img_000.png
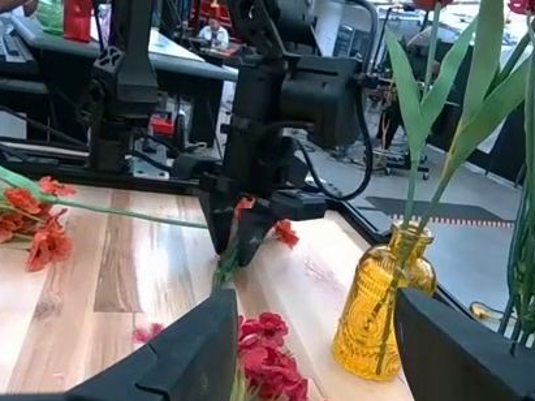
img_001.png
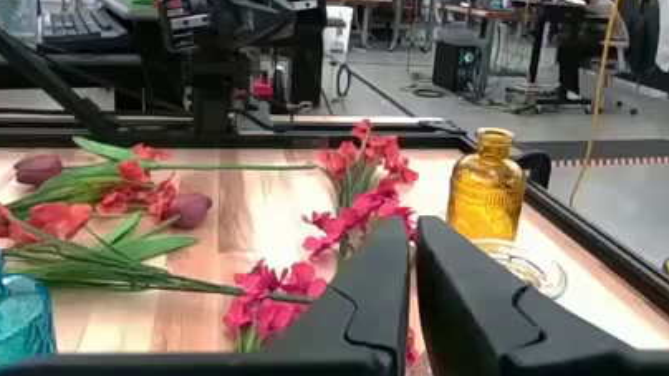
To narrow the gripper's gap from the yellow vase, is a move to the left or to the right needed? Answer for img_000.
right
